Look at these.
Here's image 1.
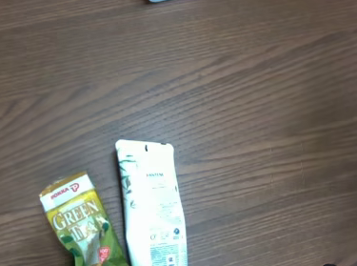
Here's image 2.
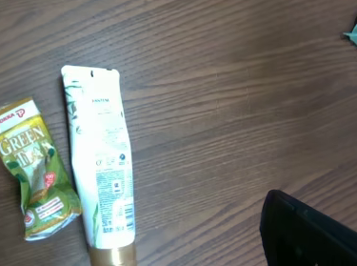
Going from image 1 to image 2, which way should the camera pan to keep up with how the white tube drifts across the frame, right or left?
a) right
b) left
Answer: b
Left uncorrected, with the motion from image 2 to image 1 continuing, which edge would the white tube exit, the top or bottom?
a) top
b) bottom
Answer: b
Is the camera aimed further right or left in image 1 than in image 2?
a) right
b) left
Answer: b
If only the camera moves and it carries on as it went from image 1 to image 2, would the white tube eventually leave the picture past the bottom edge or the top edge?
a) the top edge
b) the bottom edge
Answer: a
